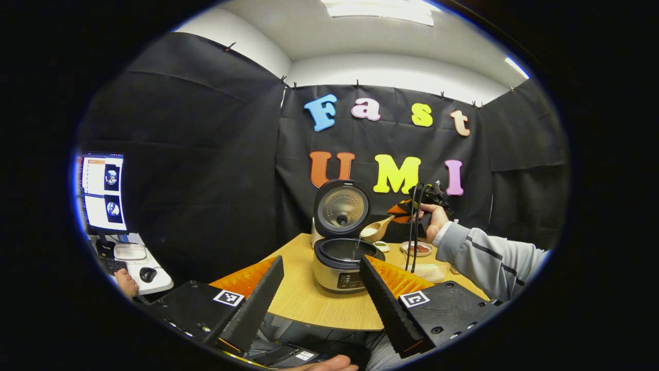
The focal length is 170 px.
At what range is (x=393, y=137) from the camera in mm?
1084

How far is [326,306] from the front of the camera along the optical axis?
13.76 inches

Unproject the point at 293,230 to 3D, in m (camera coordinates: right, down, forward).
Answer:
(-0.260, 0.352, 1.143)

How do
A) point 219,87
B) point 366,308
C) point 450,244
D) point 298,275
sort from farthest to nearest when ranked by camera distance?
point 219,87, point 298,275, point 366,308, point 450,244

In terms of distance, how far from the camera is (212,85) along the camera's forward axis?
22.24 inches

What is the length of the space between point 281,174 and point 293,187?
0.425 feet

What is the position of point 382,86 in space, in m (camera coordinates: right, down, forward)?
(0.446, -0.962, 1.080)

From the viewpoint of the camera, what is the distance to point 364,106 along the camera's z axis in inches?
43.55

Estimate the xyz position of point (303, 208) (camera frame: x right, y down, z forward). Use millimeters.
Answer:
(-179, 164, 1117)

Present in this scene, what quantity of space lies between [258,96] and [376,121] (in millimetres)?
884

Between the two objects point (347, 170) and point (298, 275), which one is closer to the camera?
point (298, 275)

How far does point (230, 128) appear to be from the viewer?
777mm

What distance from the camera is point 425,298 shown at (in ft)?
0.192

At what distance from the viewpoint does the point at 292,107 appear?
1152 millimetres

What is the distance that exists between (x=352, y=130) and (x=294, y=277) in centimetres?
109.3

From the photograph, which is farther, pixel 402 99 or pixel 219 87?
pixel 402 99

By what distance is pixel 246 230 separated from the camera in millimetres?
923

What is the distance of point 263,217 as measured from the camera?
104.7cm

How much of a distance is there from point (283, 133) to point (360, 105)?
25.16 inches

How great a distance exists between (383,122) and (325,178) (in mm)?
649

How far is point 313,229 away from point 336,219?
0.860 feet

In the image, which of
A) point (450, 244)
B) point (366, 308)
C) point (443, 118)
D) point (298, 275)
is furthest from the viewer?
point (443, 118)
